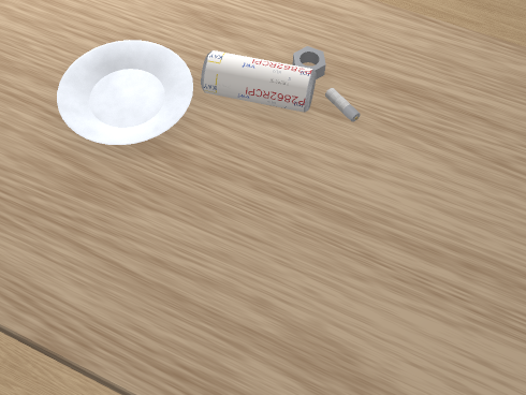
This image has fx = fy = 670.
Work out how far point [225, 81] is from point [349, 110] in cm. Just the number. 15.3
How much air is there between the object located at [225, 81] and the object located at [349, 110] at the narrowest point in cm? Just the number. 1.4
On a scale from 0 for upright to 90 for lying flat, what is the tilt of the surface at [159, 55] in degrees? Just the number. 67
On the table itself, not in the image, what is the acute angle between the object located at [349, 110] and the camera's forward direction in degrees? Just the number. 39
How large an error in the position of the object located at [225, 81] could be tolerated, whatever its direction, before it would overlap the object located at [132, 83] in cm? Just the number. 1.0
